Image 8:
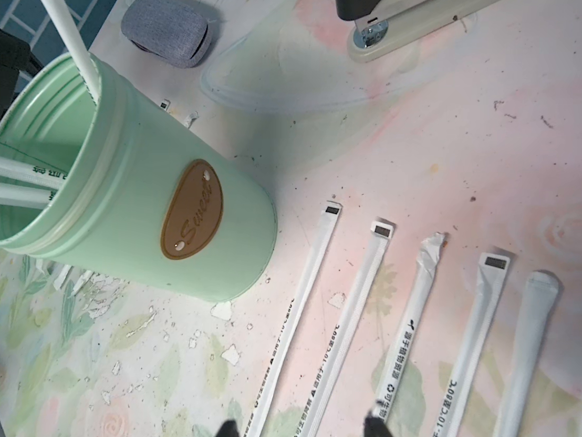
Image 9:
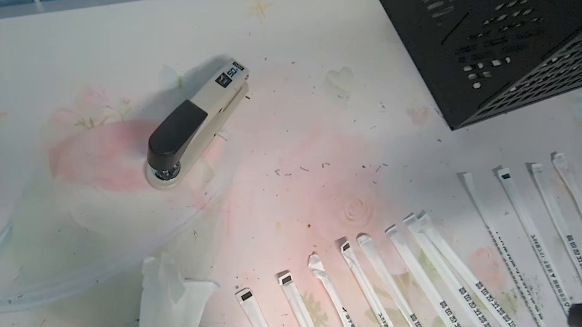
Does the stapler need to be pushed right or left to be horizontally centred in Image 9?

Right

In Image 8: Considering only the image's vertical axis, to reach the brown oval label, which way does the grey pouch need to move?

Down

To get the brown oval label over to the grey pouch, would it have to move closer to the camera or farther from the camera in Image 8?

Farther

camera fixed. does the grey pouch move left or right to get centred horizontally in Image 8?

Right

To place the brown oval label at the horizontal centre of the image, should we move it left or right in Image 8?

Right

